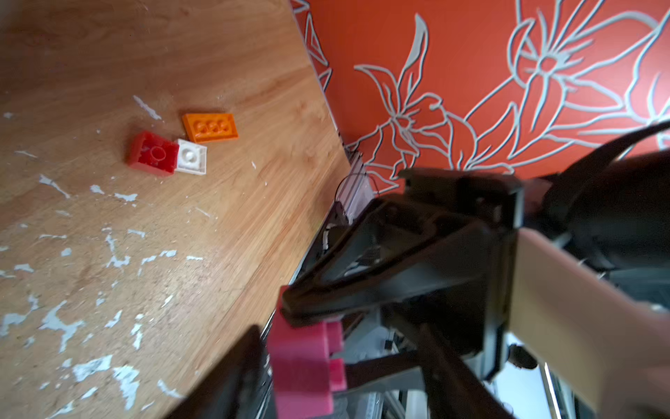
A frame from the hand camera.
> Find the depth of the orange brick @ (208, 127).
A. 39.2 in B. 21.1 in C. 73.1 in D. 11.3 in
D. 11.3 in
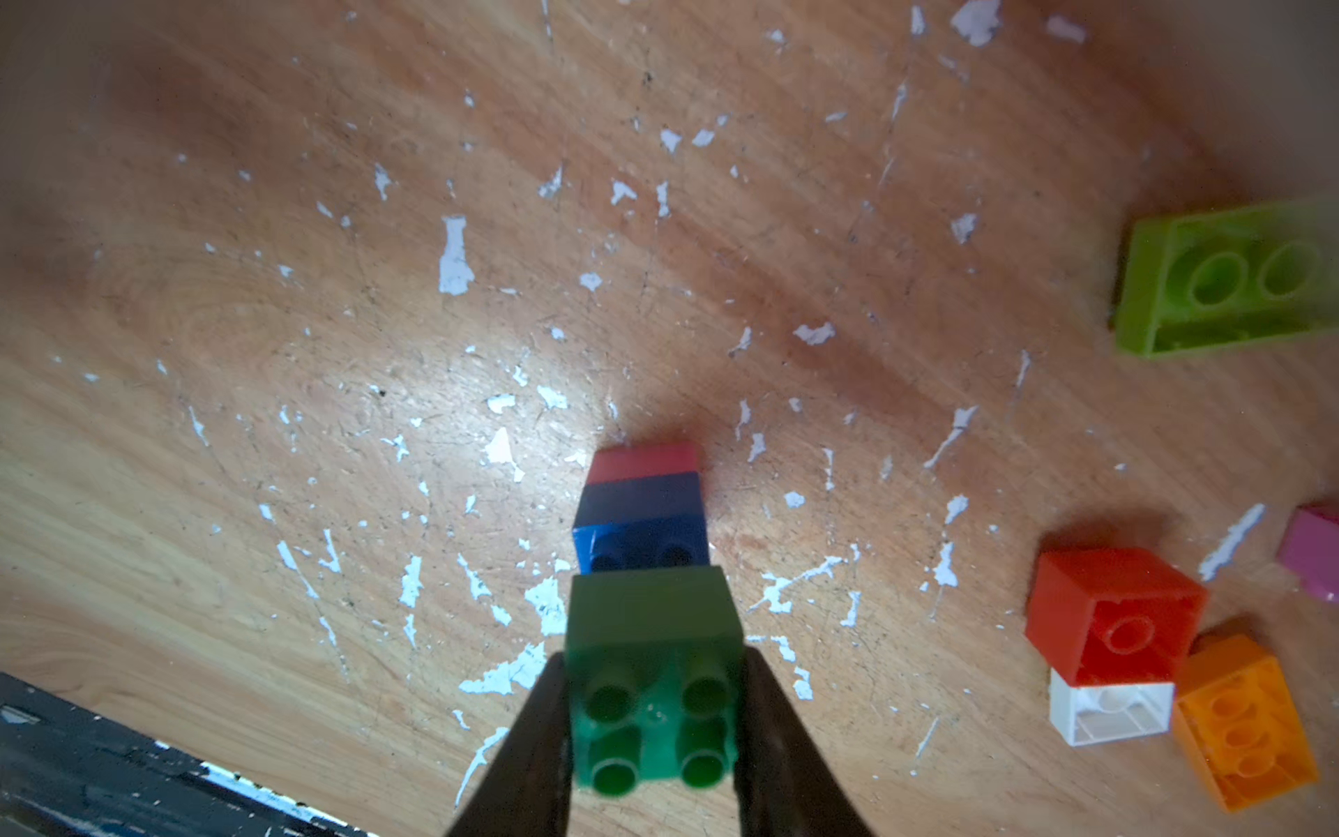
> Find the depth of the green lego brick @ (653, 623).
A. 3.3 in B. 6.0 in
A. 3.3 in
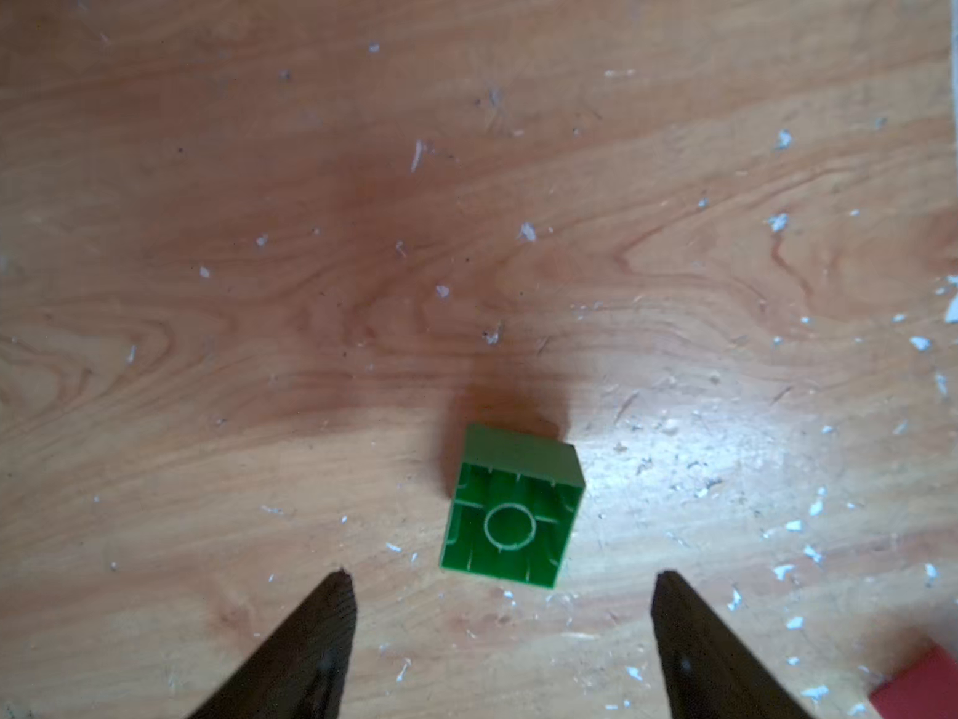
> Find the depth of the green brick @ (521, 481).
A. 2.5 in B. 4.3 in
B. 4.3 in
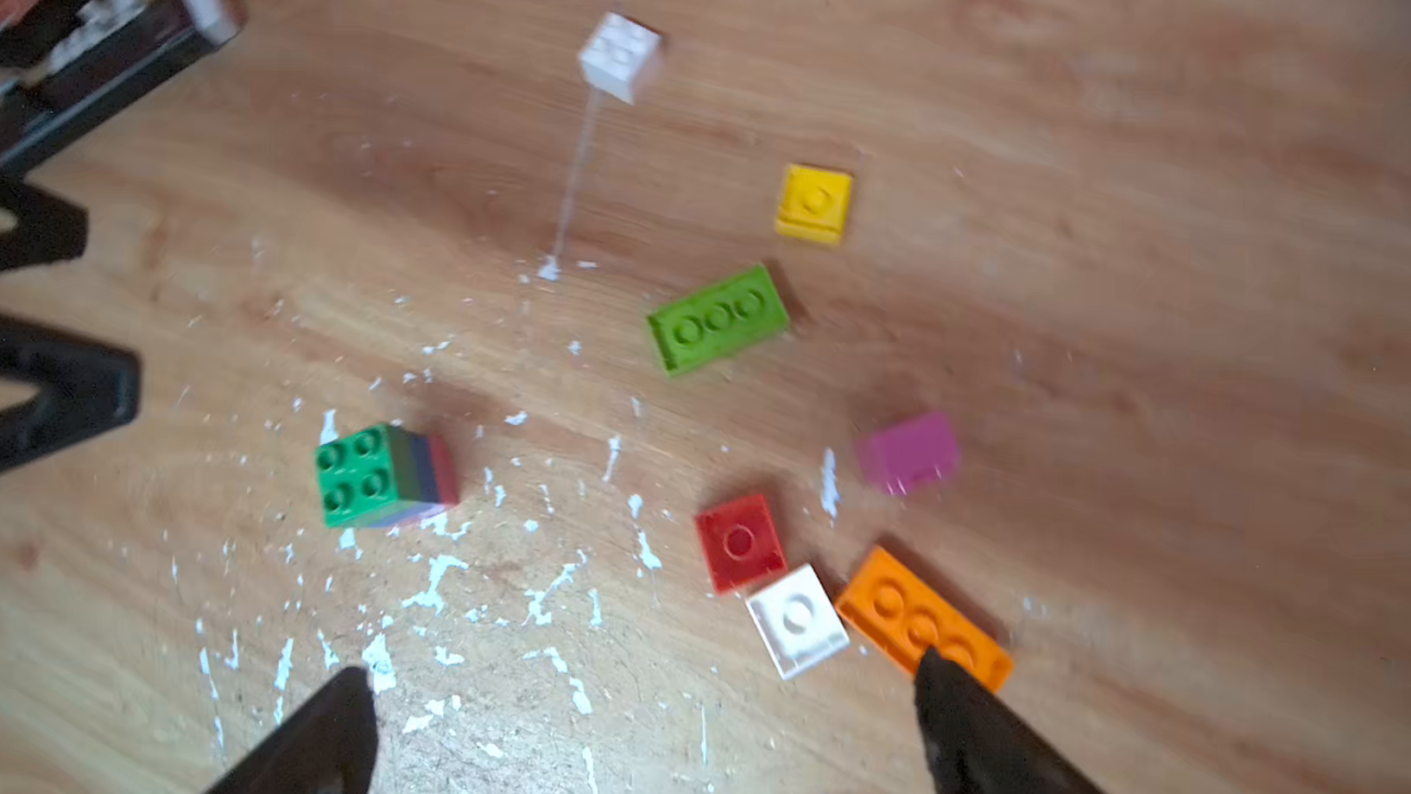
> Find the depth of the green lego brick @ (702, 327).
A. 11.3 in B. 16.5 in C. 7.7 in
A. 11.3 in
